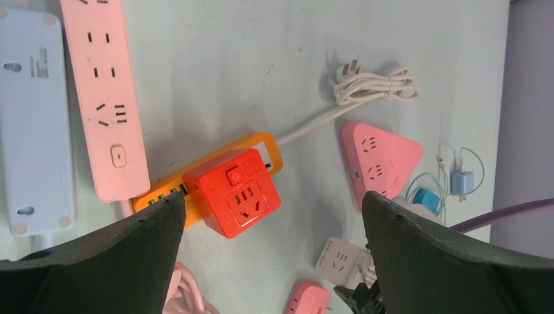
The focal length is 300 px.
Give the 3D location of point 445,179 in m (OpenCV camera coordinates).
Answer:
(0.332, 0.043, 0.588)

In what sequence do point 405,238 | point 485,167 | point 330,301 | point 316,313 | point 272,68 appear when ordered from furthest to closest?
point 485,167 > point 330,301 > point 316,313 > point 272,68 > point 405,238

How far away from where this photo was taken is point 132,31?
28.3cm

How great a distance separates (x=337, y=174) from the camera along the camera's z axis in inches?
17.13

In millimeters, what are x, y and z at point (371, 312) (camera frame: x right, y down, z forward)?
(90, 147, 283)

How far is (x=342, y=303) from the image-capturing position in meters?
0.459

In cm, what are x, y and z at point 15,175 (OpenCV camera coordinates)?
(-19.5, 1.4, 22.2)

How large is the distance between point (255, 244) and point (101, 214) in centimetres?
17.3

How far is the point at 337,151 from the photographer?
432 mm

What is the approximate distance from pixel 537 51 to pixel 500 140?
0.690 ft

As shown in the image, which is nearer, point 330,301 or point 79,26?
point 79,26

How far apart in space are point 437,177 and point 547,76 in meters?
0.376

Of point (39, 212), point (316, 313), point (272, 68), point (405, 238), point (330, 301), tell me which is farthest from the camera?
point (330, 301)

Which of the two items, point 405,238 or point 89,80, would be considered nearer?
point 405,238

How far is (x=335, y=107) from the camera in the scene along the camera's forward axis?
1.396 feet

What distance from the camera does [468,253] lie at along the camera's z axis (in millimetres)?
72

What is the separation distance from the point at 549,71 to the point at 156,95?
2.680 feet

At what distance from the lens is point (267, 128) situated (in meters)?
0.368

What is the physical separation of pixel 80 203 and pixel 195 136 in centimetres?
12.2

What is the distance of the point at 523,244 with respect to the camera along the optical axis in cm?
69.1

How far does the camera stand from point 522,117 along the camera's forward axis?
2.292 feet

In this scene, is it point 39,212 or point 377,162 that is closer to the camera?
point 39,212

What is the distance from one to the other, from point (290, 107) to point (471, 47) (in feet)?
1.541
